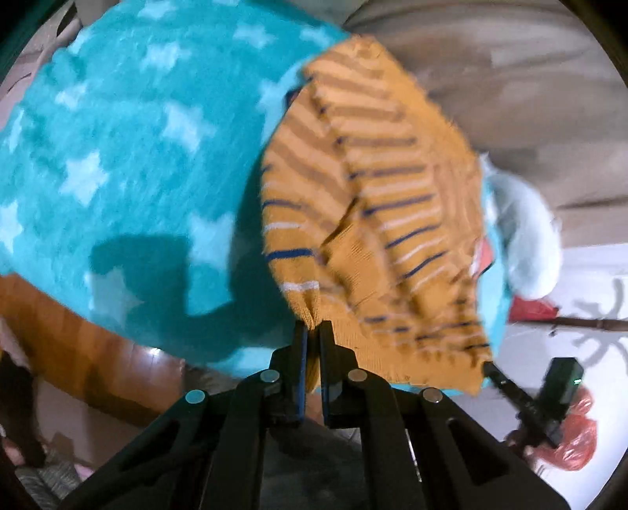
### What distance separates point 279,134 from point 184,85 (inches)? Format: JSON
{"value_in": 4.1}

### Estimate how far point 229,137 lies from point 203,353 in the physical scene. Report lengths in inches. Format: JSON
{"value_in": 6.9}

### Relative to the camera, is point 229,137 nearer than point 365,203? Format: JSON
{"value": true}

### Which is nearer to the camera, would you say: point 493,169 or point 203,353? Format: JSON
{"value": "point 203,353"}

